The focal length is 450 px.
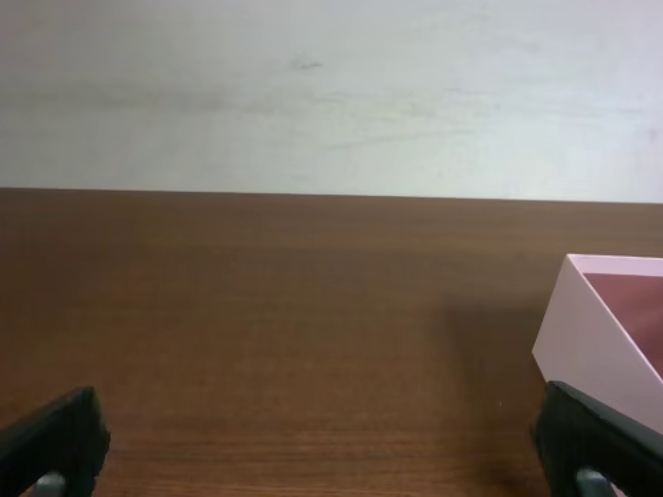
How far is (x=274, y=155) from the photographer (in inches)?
23.55

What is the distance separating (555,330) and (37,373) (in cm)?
38.0

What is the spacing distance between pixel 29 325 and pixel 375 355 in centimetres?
29.1

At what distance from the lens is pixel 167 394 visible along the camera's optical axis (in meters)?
0.31

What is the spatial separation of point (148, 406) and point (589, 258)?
0.32 meters

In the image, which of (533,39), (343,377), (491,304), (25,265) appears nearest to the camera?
(343,377)

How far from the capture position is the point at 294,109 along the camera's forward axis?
0.57 meters

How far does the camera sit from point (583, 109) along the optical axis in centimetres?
56.4

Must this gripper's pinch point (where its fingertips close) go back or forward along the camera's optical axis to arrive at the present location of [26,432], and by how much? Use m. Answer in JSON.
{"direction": "back", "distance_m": 0.024}

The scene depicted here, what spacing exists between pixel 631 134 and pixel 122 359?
64.3 centimetres

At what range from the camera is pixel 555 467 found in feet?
0.29

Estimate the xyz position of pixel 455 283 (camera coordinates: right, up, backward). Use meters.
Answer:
(0.122, -0.035, -0.445)

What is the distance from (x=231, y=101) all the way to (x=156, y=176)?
0.498ft

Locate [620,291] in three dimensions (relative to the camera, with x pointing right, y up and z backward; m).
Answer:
(0.209, -0.031, -0.324)

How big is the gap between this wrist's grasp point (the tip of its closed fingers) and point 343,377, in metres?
0.24

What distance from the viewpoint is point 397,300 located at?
1.375 ft

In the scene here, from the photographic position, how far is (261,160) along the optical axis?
602 millimetres

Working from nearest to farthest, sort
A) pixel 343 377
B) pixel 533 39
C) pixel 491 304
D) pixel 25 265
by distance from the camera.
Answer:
pixel 343 377 → pixel 491 304 → pixel 25 265 → pixel 533 39

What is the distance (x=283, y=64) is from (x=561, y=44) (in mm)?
329

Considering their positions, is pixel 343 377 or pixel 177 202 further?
pixel 177 202

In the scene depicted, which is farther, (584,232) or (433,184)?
(433,184)

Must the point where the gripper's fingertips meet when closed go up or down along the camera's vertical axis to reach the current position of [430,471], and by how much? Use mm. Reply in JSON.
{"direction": "down", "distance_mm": 101}

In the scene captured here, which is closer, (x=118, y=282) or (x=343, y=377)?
(x=343, y=377)

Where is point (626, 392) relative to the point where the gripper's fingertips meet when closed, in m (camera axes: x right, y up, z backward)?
(0.159, -0.043, -0.142)

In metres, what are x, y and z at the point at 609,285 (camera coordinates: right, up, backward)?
(0.199, -0.026, -0.321)

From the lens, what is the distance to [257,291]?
1.390 feet

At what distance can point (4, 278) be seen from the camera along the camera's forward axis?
0.43 metres
